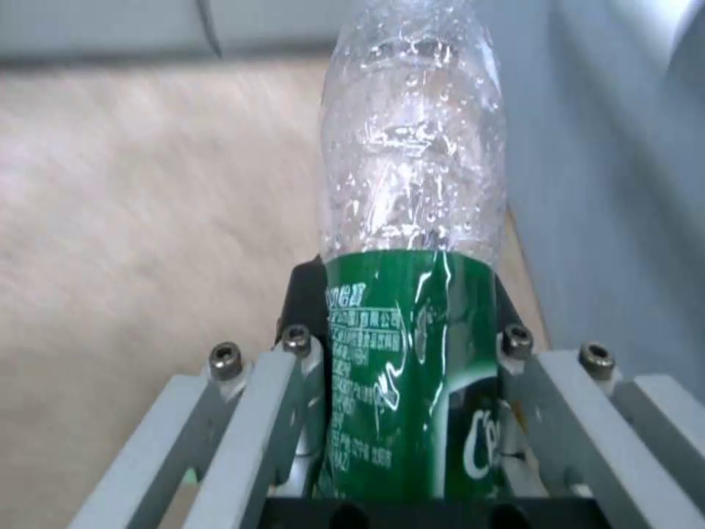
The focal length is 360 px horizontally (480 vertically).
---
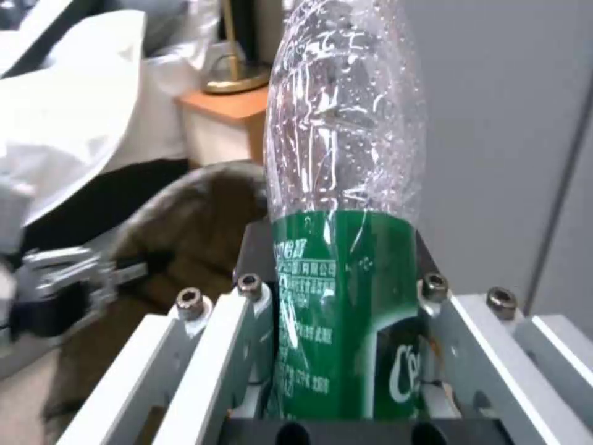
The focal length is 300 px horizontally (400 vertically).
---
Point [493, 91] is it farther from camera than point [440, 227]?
Nope

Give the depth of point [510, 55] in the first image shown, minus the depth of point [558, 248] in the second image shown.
-158 mm

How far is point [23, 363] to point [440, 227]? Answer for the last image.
Approximately 1105 mm

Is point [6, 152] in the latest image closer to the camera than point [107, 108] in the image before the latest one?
Nope

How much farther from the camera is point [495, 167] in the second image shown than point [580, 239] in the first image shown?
314 mm

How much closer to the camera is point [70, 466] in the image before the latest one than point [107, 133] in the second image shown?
432 mm

